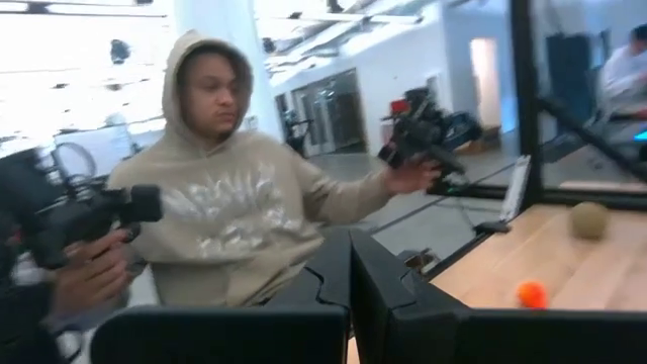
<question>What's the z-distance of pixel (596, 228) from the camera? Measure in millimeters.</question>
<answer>About 520 millimeters from the camera.</answer>
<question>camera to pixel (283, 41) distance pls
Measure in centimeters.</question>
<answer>About 457.3 centimeters.</answer>
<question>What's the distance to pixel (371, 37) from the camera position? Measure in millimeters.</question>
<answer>4343 millimeters from the camera.</answer>
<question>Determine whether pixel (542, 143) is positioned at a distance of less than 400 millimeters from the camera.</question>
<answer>nope</answer>
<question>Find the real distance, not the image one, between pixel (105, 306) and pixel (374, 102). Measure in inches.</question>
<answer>171.6 inches or so.</answer>
